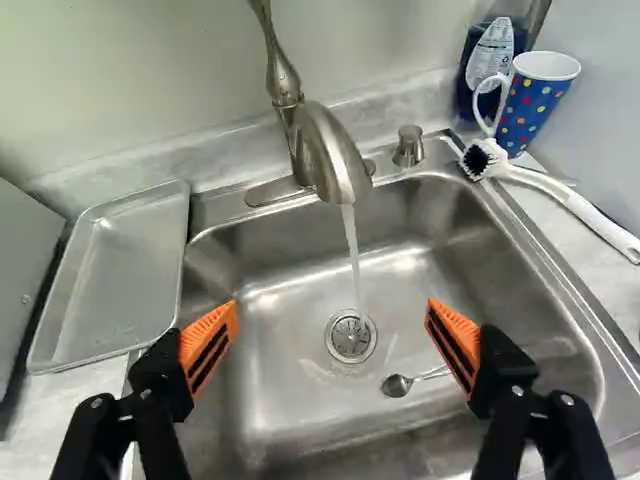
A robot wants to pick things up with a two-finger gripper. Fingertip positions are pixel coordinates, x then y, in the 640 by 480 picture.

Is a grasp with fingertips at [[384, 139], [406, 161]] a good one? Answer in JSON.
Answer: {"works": false, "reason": "slips"}

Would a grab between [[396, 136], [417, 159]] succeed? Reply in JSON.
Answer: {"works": true}

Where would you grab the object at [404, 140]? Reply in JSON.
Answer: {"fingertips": [[385, 148], [431, 145]]}

